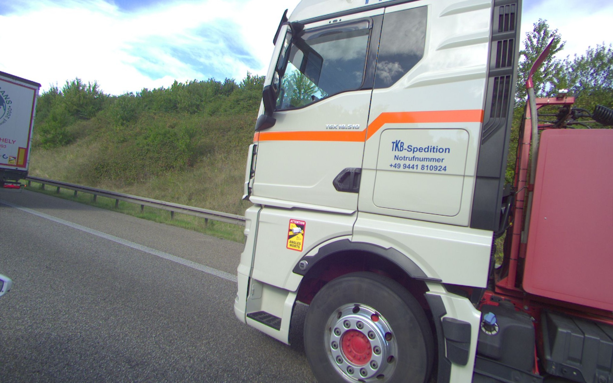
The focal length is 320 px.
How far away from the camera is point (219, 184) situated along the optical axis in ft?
60.7

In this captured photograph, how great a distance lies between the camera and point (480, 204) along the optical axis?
2.01 metres

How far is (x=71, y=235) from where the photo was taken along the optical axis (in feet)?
24.1

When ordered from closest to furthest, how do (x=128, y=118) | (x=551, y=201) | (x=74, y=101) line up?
(x=551, y=201), (x=128, y=118), (x=74, y=101)

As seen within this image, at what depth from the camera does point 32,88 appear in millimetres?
10055

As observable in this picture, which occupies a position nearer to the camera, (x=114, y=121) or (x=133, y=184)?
(x=133, y=184)

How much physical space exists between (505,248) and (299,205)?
1.52 m

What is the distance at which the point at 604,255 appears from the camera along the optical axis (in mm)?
1915

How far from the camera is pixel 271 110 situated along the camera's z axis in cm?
287

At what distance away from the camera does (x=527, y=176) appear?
2.41m

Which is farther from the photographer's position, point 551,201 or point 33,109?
point 33,109

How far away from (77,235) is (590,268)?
29.5ft

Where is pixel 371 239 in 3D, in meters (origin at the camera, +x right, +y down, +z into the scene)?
(0.47, 0.28, 2.34)

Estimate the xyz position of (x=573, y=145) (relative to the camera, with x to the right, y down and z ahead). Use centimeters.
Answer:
(170, -34, 202)

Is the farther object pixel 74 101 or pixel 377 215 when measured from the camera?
pixel 74 101

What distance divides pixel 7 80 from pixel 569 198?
1359 centimetres

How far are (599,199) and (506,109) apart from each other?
2.53 feet

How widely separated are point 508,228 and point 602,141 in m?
0.78

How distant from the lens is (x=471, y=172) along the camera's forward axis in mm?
2052

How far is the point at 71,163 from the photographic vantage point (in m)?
28.2

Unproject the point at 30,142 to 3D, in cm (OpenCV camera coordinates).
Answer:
(-892, -180, 1015)

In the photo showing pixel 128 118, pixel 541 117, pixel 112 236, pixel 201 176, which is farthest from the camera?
pixel 128 118

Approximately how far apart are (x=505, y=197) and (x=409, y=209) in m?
0.59
